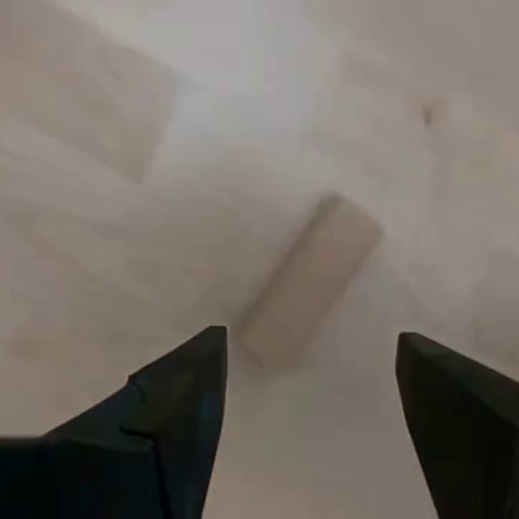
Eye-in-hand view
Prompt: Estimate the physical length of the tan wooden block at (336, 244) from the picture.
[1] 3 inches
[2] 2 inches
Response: [1]

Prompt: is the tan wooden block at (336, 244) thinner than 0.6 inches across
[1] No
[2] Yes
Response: [1]

